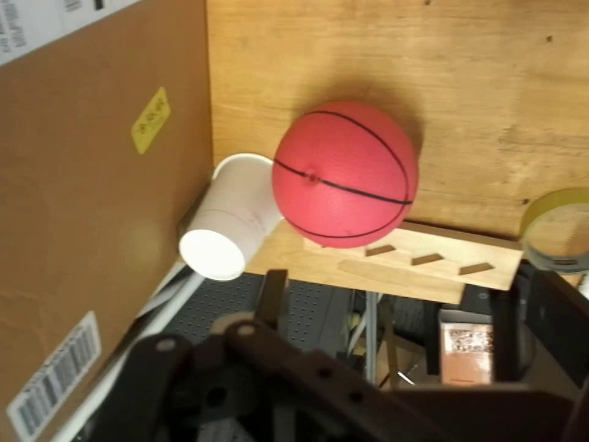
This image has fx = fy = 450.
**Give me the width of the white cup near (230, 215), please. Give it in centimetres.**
Approximately 7 centimetres

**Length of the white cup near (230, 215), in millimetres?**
Approximately 131 millimetres

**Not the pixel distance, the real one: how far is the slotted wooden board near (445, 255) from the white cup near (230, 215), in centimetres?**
Approximately 21 centimetres

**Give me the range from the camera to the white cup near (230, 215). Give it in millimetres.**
Approximately 395 millimetres

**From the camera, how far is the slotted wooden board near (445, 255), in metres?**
Approximately 0.45 metres

